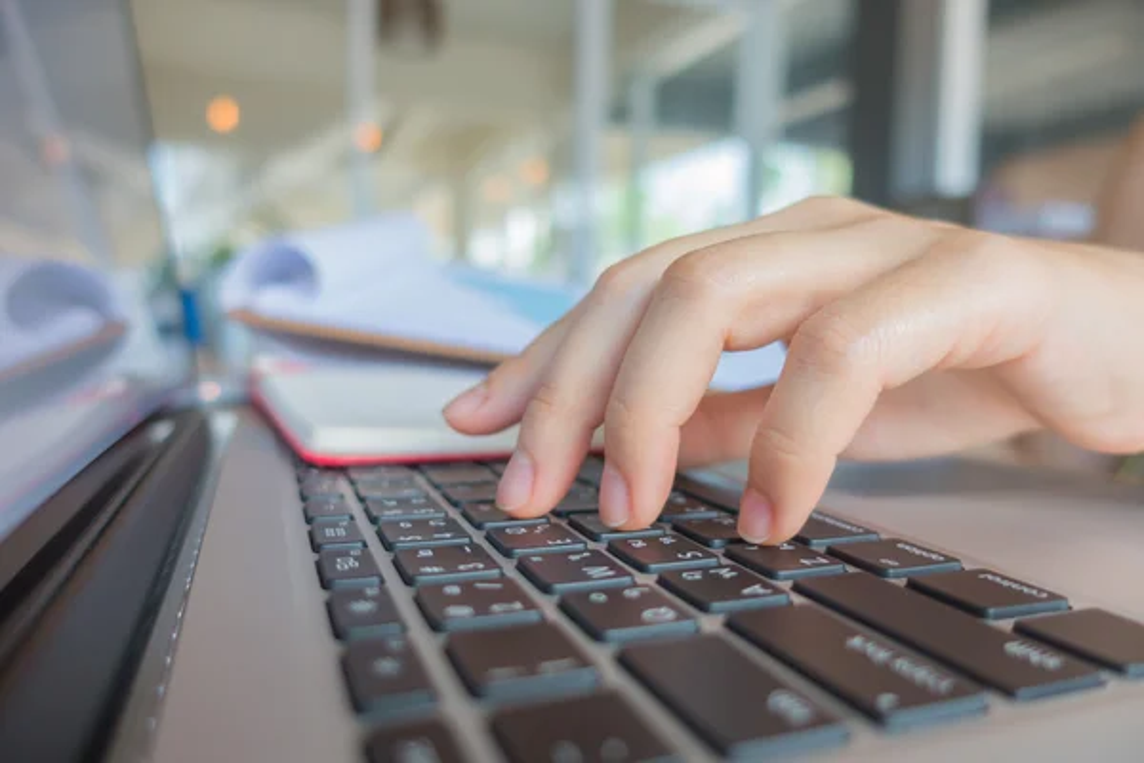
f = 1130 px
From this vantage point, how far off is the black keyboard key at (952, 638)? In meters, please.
0.152m.
